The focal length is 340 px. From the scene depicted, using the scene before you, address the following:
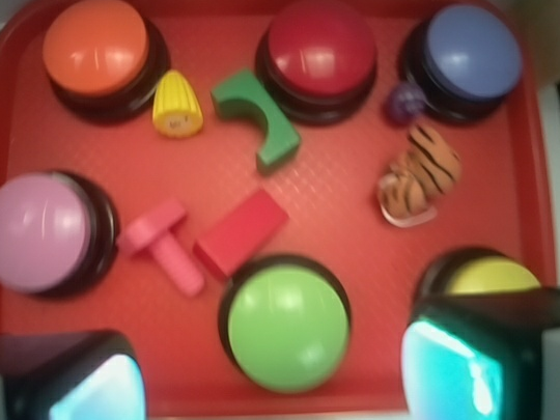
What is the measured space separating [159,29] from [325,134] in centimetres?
14.9

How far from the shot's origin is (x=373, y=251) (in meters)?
0.24

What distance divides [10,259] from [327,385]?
215mm

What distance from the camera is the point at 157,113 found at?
21.5 cm

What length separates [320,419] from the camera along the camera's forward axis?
215 millimetres

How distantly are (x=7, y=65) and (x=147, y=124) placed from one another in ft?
0.39

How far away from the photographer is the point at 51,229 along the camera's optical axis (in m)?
0.20

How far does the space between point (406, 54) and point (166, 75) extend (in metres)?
0.17

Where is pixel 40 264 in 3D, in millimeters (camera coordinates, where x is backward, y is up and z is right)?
(-196, -33, -145)

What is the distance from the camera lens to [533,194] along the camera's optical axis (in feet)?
0.79

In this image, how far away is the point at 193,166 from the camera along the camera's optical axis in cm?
23.9

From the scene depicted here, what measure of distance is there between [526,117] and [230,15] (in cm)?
23.5

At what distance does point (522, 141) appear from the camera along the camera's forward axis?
0.25m

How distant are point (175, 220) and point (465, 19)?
0.784ft

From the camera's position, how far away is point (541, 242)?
23.4 cm

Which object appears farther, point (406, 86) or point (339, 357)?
point (406, 86)

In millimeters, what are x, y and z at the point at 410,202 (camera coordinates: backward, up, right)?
(-215, 5, 82)

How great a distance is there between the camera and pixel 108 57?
0.21 m

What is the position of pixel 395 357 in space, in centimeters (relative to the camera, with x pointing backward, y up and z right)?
(-22.7, -10.0, 7.9)

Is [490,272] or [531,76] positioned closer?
[490,272]
